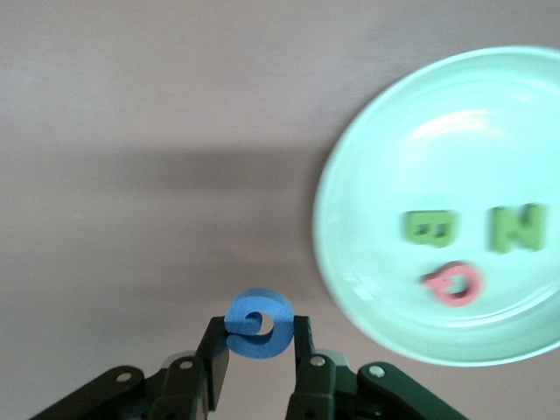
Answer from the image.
(1) Is the surface at <432, 77> more distant from the camera than 100 mm? Return a boolean.
Solution: True
(2) Please compare the surface at <172, 72> and the round blue letter seen at <260, 325> and say which is nearer to the camera.
Solution: round blue letter seen at <260, 325>
(3) Straight-line distance, the round blue letter seen at <260, 325> to the surface at <28, 145>? In millimetres, please.
Solution: 221
(4) Find the depth of the surface at <39, 59>. In millimetres, please.
Solution: 227
(5) Looking at this photo, what's the depth of the surface at <28, 145>? In millimetres, please.
Solution: 242
(6) i need the depth for the surface at <352, 169>
In millimetres, please.
Solution: 215
(7) What's the range from the camera to the surface at <341, 227>? In millimetres, please.
Solution: 223
(8) How far is the surface at <341, 227> to the surface at <172, 72>? In millimetres, please.
Solution: 151
